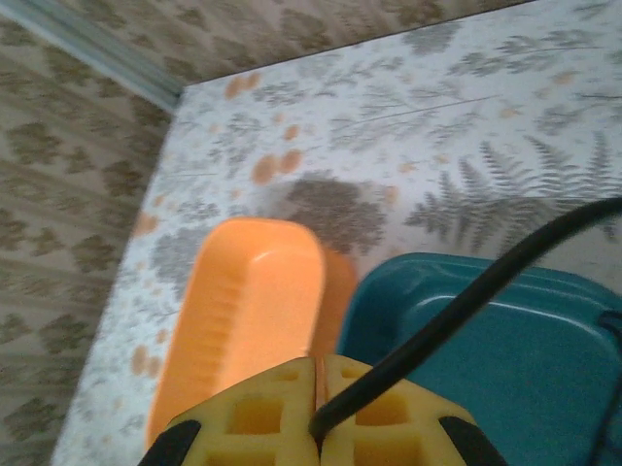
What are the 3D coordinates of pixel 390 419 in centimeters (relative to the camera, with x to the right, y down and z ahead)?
(1.4, 3.5, 7.1)

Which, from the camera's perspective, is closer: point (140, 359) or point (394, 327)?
point (394, 327)

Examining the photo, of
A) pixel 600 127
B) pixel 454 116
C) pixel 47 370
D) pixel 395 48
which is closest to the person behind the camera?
pixel 600 127

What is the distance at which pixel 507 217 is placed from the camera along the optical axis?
270 mm

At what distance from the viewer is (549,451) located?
0.21m

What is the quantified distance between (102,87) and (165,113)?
114mm

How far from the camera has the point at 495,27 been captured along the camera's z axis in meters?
0.32

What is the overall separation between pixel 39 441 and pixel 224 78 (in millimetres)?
669

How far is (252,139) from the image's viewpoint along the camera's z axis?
0.49 meters

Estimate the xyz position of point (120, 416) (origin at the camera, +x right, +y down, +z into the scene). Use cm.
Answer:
(-25.4, 24.1, 49.2)

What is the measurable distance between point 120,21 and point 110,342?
47.4 centimetres

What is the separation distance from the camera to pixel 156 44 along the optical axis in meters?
0.58

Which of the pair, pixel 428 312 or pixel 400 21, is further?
pixel 400 21

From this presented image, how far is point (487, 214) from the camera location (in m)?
0.28

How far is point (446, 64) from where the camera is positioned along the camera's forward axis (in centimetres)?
33.9

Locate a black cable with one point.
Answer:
[466, 301]

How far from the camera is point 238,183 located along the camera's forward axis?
0.48 metres

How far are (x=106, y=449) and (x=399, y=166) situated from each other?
1.678ft
